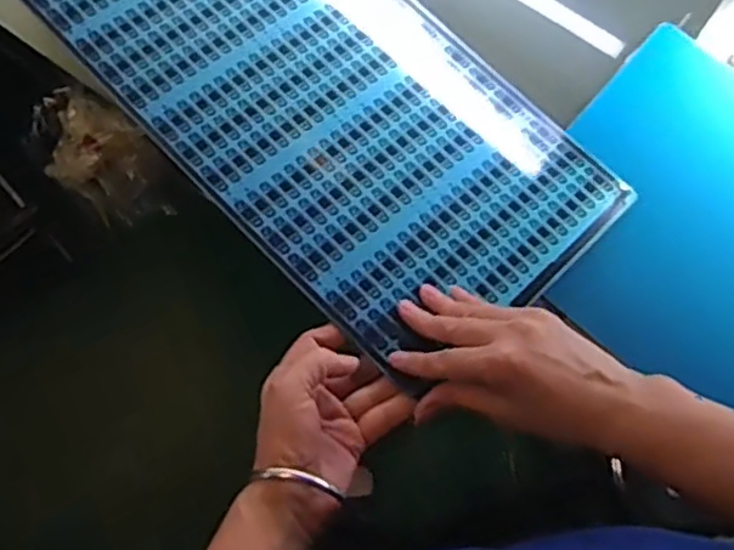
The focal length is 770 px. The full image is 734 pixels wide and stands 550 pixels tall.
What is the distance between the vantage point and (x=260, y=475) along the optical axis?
0.454 m

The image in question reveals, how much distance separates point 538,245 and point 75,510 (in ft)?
3.517

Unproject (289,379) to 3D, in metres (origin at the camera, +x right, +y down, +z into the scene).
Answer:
(-0.046, 0.061, 0.455)

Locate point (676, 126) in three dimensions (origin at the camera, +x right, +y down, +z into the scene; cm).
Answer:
(27.7, -13.5, 71.1)

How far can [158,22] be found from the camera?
1.961ft

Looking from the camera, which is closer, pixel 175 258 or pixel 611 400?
pixel 611 400

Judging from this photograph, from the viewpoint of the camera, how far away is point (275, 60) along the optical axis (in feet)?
1.979

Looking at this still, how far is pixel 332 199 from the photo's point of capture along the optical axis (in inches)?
22.05

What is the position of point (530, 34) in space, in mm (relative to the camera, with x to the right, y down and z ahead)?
(206, -306, 977)

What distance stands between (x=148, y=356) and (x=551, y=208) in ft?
3.243

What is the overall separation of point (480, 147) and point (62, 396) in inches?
39.52

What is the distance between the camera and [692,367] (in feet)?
2.541

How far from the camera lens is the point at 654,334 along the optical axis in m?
0.775

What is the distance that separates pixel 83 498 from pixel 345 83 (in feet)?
3.369

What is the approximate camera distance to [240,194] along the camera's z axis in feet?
1.794

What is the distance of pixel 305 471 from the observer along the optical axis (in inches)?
17.56

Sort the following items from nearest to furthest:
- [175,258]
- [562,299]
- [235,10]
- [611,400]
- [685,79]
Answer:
[611,400]
[235,10]
[685,79]
[562,299]
[175,258]

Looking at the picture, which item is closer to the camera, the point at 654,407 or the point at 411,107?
the point at 654,407

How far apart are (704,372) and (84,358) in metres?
1.006

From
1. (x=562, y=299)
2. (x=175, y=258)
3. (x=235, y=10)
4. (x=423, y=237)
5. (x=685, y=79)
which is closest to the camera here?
(x=423, y=237)

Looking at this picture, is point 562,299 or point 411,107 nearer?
point 411,107

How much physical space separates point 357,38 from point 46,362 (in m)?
0.946

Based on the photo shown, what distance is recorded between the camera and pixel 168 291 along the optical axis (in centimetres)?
139.9
